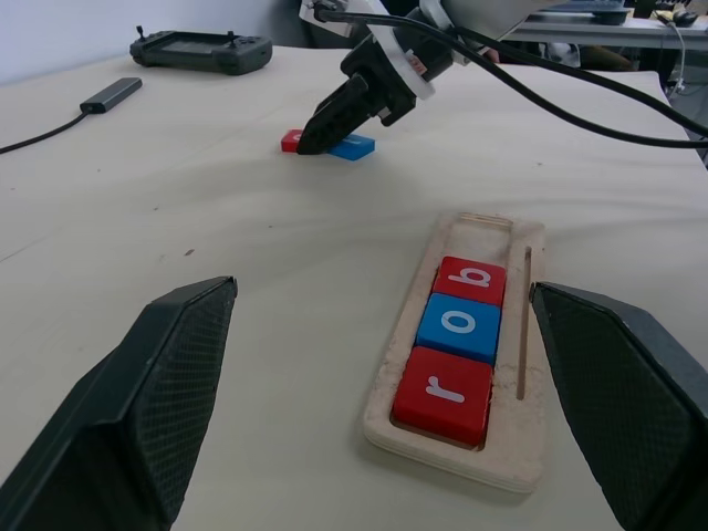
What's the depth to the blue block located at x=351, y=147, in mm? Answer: 346 millimeters
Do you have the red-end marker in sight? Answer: no
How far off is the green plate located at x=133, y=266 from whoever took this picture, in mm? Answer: can't see any green plate
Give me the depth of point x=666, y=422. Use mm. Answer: 60 millimeters
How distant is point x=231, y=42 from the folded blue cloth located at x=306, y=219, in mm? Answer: not in frame
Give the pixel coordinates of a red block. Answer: x=292, y=141
